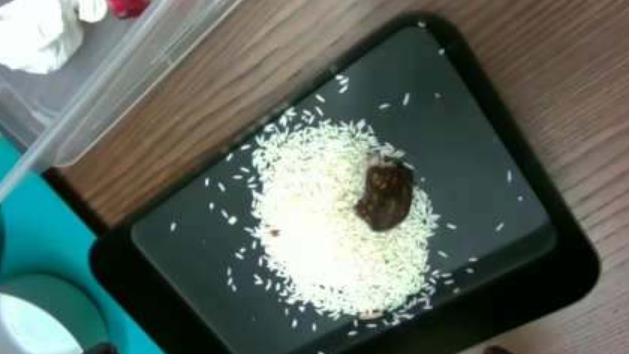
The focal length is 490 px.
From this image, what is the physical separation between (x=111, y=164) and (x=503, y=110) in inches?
10.01

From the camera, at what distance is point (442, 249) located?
316mm

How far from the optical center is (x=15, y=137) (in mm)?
322

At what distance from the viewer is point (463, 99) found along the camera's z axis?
11.06 inches

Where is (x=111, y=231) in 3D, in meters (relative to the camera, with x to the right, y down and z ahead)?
(-0.141, 0.038, 0.332)

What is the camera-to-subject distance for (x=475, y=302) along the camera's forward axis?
1.049ft

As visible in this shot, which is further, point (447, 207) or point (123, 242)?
point (123, 242)

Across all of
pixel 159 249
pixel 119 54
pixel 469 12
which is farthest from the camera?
pixel 159 249

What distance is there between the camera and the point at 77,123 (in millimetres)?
218

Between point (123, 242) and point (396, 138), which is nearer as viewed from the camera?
point (396, 138)

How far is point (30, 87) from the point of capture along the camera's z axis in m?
0.32

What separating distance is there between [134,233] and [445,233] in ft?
0.71

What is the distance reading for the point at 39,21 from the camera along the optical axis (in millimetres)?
255

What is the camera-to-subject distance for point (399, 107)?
28.7 centimetres

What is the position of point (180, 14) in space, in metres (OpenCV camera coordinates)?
(-0.076, -0.092, 0.274)

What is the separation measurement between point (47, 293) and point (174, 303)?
9.2 cm

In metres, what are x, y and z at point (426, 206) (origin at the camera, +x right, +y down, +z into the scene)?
(0.070, 0.018, 0.306)

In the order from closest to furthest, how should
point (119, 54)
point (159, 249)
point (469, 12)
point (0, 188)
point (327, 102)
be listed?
point (119, 54) → point (0, 188) → point (469, 12) → point (327, 102) → point (159, 249)

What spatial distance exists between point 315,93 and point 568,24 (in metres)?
0.14

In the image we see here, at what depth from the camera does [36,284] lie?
0.35m

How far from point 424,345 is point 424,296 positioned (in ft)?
0.11

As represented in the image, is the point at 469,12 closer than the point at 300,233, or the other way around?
the point at 469,12

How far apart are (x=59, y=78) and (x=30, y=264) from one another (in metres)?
0.16
